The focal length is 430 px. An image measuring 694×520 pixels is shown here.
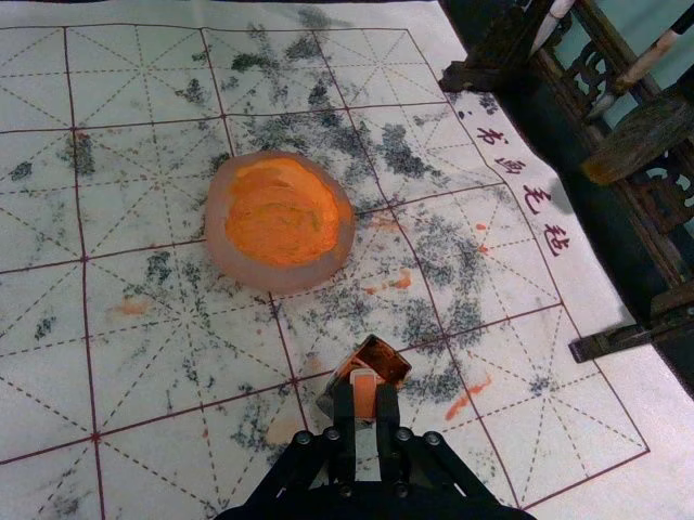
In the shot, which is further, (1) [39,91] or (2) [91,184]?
(1) [39,91]

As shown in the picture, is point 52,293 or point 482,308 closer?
point 52,293

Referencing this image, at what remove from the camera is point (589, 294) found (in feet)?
1.003

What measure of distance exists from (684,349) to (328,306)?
0.256 metres

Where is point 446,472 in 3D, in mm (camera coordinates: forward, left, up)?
(120, -29, -60)

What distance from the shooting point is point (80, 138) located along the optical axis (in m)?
0.279

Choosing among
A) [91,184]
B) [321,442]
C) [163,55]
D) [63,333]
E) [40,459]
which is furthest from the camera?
[163,55]

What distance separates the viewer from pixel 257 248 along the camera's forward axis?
253 mm

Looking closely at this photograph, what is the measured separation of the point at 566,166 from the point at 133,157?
341mm

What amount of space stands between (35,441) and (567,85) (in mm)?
399

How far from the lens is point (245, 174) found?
0.276 m

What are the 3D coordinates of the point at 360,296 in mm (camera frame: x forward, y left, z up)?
(265, -10, -22)

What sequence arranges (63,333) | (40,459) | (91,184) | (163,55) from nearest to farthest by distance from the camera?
(40,459) → (63,333) → (91,184) → (163,55)

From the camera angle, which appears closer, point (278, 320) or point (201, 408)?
point (201, 408)

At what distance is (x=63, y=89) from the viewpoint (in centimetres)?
29.3

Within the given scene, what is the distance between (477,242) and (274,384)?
0.553 feet

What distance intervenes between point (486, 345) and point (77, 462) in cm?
23.0

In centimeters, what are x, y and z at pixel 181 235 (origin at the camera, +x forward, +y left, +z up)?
(26.3, 10.0, 1.5)

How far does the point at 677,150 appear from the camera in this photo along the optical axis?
25.0 cm

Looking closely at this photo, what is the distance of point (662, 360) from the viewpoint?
0.290 m

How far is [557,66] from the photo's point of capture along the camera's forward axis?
1.083ft

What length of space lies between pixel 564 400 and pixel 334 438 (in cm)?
19.4

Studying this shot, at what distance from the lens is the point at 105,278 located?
0.240m
